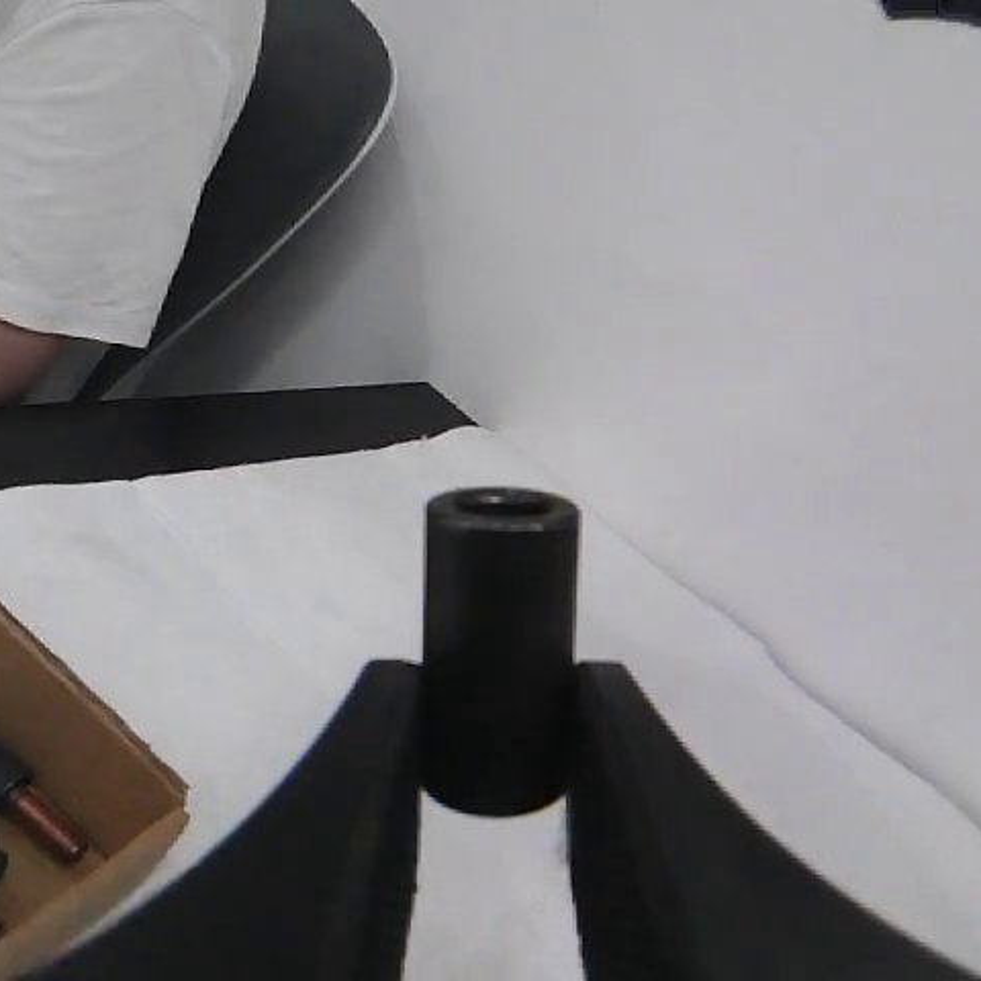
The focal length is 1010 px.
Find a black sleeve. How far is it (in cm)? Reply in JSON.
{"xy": [499, 644], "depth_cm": 10.7}
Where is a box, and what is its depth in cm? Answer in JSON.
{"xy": [52, 706], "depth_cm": 34.9}
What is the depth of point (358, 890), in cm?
7.2
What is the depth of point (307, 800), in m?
0.08
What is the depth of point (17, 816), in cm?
33.1
